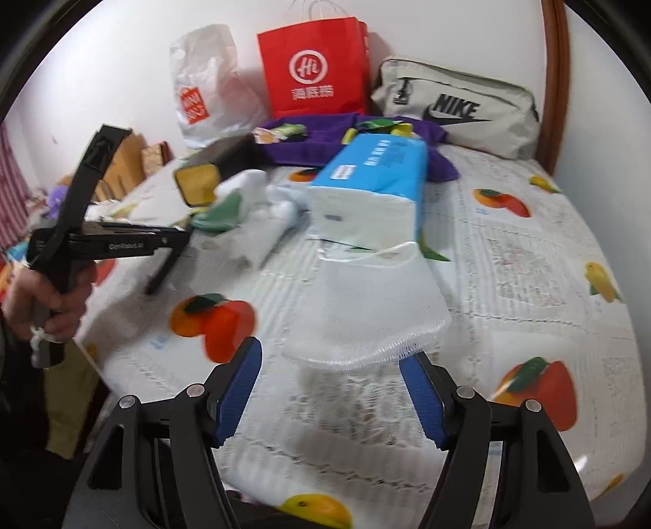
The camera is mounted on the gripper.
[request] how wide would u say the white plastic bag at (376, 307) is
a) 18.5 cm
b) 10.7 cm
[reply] b) 10.7 cm
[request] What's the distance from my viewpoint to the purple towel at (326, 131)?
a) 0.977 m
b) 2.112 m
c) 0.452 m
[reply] c) 0.452 m
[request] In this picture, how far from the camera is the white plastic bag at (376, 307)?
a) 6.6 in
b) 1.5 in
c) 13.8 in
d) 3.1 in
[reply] a) 6.6 in
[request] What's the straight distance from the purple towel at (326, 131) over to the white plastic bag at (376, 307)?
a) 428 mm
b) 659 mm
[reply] a) 428 mm
